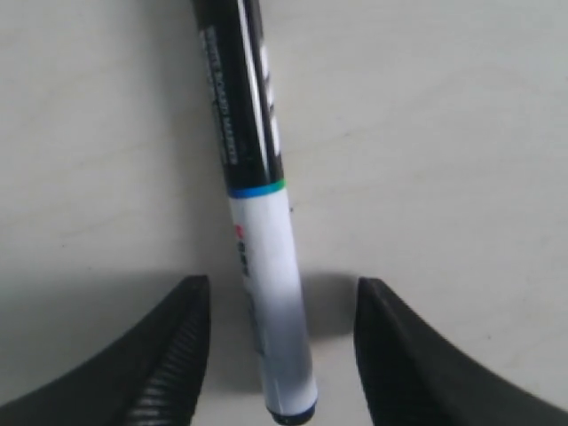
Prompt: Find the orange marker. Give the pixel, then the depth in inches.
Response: I'd need a view that shows the orange marker, and this one doesn't.

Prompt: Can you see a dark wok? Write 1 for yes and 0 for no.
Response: 0

